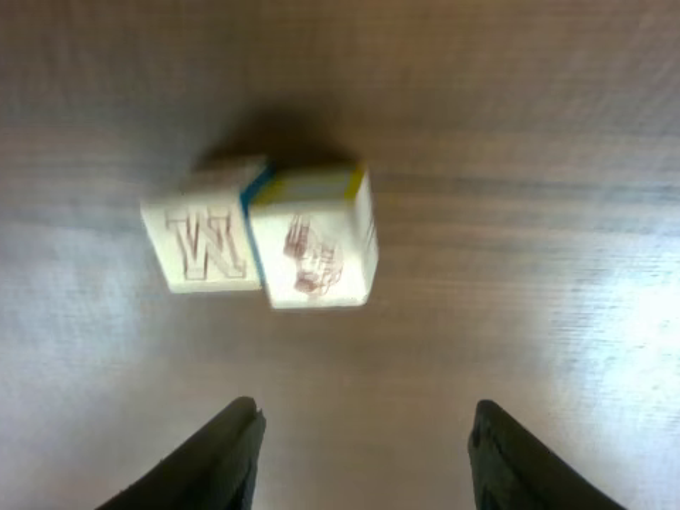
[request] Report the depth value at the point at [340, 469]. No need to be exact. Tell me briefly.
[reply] Roughly 0.22 m.
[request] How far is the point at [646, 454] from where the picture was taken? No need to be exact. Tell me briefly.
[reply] Somewhere near 0.18 m.
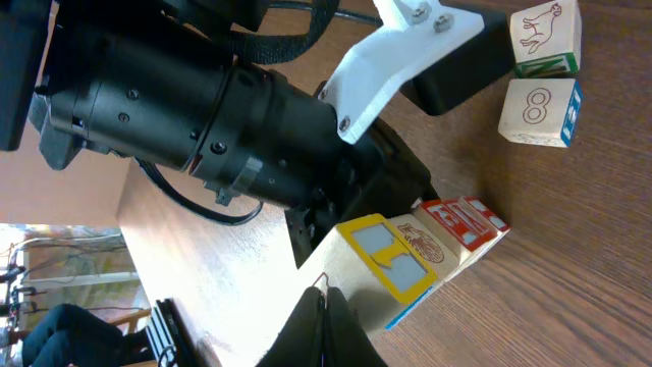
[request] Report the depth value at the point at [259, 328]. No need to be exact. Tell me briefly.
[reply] Roughly 0.36 m.
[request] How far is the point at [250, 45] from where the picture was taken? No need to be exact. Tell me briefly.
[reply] Somewhere near 0.13 m.
